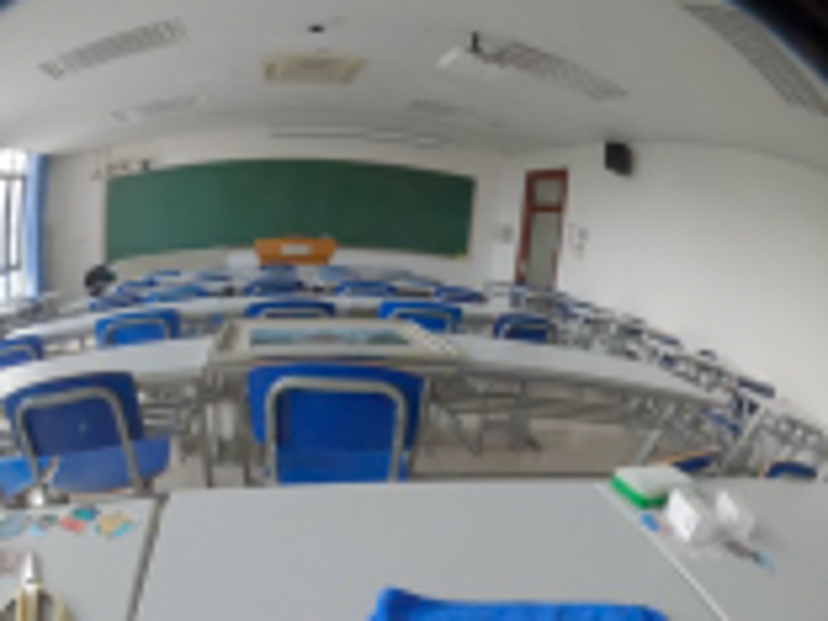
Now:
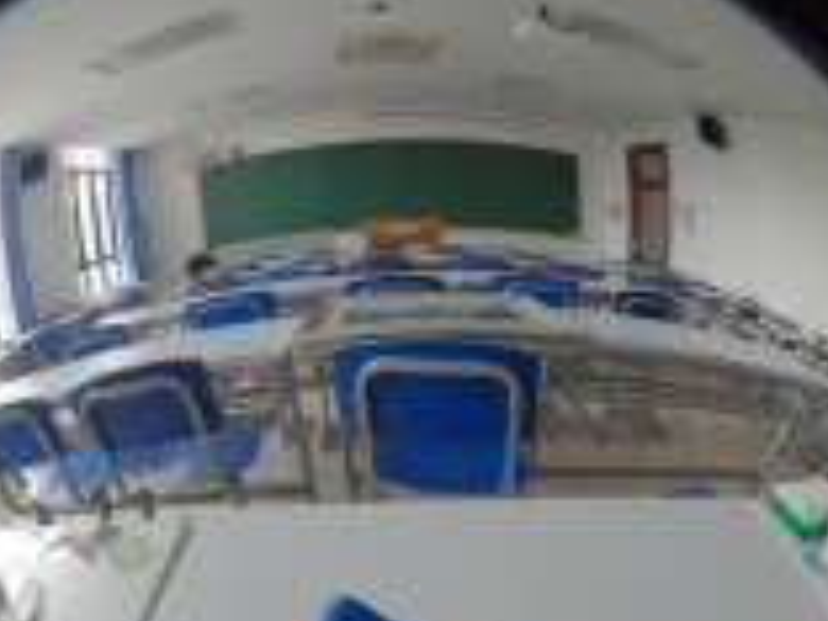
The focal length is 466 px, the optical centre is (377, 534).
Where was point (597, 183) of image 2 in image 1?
[490, 206]
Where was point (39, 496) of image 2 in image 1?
out of view
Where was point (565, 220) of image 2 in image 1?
[454, 242]
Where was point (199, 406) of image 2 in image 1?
[124, 416]
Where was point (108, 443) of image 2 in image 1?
[38, 448]
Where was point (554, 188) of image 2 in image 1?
[446, 210]
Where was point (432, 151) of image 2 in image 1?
[333, 171]
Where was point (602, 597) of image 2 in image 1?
[474, 542]
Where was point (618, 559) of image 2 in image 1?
[485, 520]
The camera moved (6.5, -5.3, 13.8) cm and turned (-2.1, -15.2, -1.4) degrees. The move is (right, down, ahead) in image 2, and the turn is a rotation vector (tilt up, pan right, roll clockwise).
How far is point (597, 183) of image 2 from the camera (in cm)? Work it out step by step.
Same point in image 1: (490, 206)
Lens distortion: too large to triangulate
Depth by eye ≈ 486.7 cm
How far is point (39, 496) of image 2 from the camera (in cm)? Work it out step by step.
Same point in image 1: out of view, so can't triangulate
Depth by eye ≈ 124.0 cm
